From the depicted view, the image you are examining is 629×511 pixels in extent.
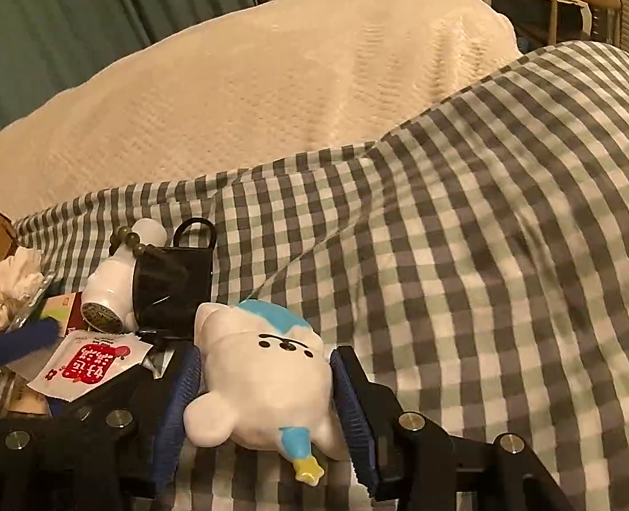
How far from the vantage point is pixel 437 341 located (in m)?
0.133

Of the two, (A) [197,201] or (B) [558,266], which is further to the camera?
(A) [197,201]

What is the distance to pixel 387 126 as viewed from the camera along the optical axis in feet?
0.969

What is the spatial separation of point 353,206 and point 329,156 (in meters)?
0.054

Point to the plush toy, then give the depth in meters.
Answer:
(266, 375), 0.096 meters

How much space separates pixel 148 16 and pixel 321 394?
2.397 m

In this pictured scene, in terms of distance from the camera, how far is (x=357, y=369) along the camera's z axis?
4.02 inches

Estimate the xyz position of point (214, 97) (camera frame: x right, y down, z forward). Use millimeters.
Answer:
(-101, -168, 336)

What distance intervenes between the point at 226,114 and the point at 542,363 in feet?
1.085

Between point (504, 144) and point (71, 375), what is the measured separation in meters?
0.273

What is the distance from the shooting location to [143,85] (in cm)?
36.1

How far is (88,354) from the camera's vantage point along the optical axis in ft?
0.547

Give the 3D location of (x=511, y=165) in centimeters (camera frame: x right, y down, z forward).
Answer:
(10.5, -4.6, 16.1)

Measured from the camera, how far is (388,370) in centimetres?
13.6

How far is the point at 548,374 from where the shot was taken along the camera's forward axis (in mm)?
114

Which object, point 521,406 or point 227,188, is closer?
point 521,406

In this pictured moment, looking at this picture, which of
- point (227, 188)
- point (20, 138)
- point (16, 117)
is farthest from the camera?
point (16, 117)

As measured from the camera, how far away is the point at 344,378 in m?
0.099
